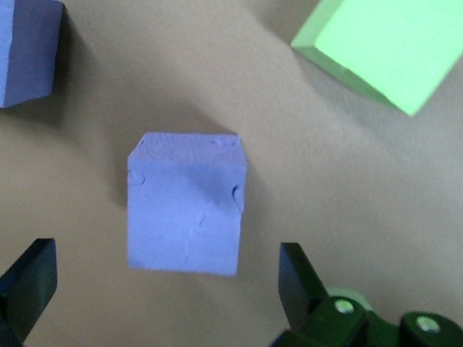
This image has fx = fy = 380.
- left-right and up-down from the gripper axis to the green block located at 395,21: Right 4.0 inches; up 4.1 inches.
- the purple block located at 185,176 left/right from fingers: Right 0.3 inches.
- jaw tips to the purple block located at 185,176 forward along the gripper's axis: 1.1 inches.
- Up/down to aim the jaws at the purple block located at 185,176 (camera frame): Up.
- lens-to-green block located at 395,21 distance: 6.7 inches.
